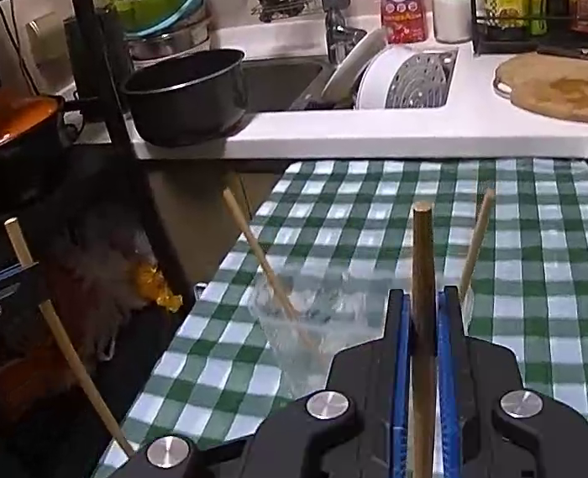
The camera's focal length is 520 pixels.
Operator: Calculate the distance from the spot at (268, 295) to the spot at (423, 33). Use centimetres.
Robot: The distance is about 99.0 centimetres.
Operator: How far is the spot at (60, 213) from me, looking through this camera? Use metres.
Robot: I'd say 0.835 metres.
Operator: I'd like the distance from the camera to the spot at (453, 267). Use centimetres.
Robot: Maybe 56.9 centimetres.
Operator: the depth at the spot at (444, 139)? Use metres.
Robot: Approximately 0.739 metres.
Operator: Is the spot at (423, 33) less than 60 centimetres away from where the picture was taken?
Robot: No
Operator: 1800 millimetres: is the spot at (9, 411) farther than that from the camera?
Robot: No
